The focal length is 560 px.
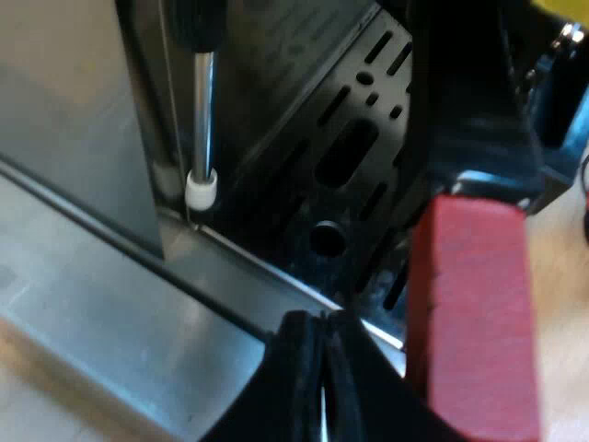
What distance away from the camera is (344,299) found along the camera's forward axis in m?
0.251

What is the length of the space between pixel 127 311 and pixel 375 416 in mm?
179

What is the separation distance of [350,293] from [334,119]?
0.347 ft

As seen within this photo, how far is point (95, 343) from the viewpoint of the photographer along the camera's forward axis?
0.744ft

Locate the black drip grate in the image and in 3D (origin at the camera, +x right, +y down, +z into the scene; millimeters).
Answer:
[359, 157], at (31, -42, 299)

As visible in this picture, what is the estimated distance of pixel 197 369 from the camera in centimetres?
22.9

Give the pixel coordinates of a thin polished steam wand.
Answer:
(204, 101)

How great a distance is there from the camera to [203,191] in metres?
0.230

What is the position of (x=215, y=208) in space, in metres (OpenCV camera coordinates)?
(-0.041, -0.013, 0.263)

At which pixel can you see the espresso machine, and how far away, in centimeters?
(74, 138), 22.3 centimeters

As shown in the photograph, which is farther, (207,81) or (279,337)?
(207,81)

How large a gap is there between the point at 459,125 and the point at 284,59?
0.162 meters

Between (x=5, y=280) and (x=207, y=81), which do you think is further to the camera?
(x=5, y=280)

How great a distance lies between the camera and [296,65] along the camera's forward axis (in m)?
0.283

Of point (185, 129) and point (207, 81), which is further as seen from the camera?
point (185, 129)

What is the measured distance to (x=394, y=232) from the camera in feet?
0.904

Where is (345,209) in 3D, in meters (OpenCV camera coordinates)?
(0.022, -0.013, 0.278)

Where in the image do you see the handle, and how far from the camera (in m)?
(469,92), 0.123 m

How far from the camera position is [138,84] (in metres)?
0.176

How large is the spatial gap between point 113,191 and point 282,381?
0.562 ft

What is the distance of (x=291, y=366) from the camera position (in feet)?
0.305
